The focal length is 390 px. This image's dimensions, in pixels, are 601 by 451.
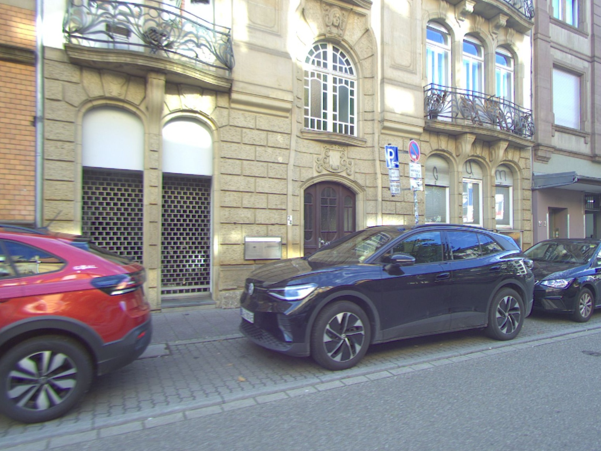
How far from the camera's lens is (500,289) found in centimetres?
531

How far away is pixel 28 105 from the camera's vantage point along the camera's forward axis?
648 cm

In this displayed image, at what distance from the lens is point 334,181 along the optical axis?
9249mm

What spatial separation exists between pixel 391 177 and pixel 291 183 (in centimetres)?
219

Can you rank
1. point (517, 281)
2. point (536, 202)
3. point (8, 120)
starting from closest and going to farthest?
1. point (517, 281)
2. point (8, 120)
3. point (536, 202)

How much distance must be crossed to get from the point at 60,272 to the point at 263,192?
16.6ft

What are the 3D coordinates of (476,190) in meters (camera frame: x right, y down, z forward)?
(5.35, -1.04, 11.45)

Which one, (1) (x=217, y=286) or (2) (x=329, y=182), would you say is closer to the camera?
(1) (x=217, y=286)

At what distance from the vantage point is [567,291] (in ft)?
21.2

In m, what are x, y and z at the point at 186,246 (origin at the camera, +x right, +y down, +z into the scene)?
(-2.81, 0.50, 9.72)

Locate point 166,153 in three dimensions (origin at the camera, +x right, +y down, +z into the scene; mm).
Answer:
(-2527, -1300, 7518)

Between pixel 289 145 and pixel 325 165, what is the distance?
101cm

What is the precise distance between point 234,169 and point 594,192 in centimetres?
1354

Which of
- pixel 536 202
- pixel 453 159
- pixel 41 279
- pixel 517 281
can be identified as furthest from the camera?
pixel 536 202

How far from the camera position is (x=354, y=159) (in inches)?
365

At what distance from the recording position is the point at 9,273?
3147 mm

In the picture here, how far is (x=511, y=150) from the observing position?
1160 centimetres

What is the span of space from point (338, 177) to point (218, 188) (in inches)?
115

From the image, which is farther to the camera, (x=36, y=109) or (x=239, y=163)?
(x=239, y=163)

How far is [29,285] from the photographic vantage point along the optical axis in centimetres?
320

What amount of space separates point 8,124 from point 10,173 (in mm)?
726

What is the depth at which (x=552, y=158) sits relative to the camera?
12593mm
